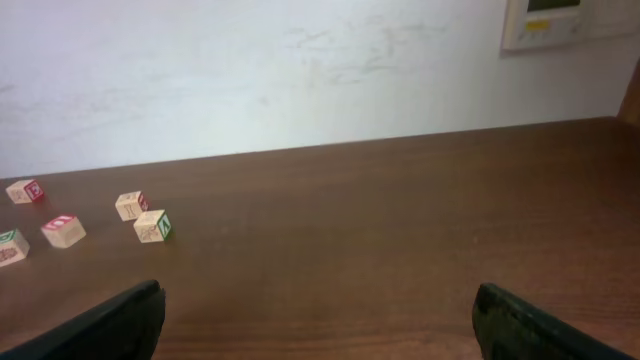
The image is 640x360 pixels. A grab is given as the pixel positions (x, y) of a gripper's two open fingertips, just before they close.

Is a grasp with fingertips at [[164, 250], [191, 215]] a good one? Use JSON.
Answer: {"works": false, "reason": "misses"}

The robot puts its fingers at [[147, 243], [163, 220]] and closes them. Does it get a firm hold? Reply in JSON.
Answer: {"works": true}

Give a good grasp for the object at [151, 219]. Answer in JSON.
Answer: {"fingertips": [[133, 243], [175, 222]]}

